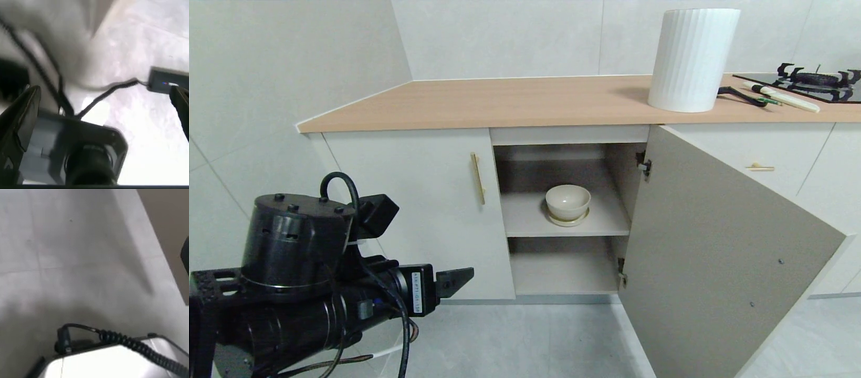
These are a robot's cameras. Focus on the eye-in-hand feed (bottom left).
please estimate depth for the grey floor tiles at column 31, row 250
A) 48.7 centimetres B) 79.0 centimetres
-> B) 79.0 centimetres
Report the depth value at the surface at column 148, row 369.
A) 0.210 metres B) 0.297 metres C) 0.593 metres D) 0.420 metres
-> C) 0.593 metres
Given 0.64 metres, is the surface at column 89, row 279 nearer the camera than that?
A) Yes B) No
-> B) No
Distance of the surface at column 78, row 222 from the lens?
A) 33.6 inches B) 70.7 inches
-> A) 33.6 inches
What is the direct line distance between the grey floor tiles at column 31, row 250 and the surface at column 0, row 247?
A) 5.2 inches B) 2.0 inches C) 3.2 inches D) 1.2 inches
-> C) 3.2 inches
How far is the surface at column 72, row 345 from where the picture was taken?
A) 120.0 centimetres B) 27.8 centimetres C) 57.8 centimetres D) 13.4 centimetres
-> C) 57.8 centimetres
